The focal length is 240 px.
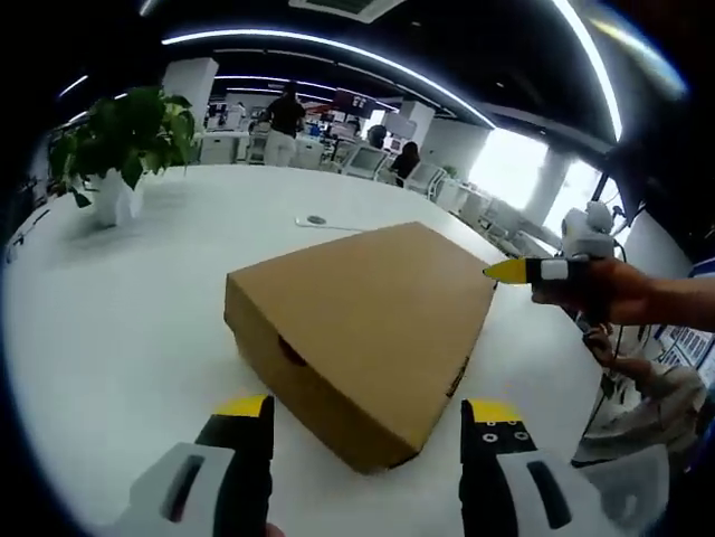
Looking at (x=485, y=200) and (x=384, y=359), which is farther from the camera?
(x=485, y=200)

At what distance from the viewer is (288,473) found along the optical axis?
0.411ft

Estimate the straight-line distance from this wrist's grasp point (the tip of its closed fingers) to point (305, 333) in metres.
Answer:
0.042

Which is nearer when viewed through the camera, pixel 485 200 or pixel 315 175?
pixel 315 175

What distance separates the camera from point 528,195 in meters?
3.298

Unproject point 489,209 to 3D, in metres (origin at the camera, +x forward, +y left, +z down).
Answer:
(3.733, -2.233, -1.486)

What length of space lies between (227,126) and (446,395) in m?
5.580

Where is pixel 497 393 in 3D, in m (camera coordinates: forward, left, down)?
(0.243, -0.162, 0.128)

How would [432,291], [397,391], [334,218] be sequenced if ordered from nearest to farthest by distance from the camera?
[397,391]
[432,291]
[334,218]

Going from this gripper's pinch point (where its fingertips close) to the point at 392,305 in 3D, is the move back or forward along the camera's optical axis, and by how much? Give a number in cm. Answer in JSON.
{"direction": "forward", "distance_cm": 4.1}

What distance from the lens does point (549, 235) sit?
307.4 cm

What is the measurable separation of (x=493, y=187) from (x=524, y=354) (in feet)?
15.354

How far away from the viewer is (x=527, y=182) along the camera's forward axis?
3.259 metres

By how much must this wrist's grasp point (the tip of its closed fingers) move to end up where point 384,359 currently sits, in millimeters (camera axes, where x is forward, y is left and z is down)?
(2, -12, -12)

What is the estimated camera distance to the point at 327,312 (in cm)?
14.1

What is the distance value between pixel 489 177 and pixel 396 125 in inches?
91.12

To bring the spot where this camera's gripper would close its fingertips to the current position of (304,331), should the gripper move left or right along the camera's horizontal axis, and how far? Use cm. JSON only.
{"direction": "left", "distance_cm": 3.3}

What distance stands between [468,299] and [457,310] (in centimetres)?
2.9

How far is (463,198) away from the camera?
12.949ft

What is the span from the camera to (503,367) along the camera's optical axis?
0.283 m

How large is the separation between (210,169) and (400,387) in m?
0.923

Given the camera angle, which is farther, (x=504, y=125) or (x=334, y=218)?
(x=504, y=125)

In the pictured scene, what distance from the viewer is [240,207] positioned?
43.4cm

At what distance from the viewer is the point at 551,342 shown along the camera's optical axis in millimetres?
383

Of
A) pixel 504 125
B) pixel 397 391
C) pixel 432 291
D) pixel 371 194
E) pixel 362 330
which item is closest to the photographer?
pixel 397 391

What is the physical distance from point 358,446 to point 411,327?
0.085 metres

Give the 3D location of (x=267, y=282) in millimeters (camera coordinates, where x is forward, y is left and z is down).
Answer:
(144, 66, -5)
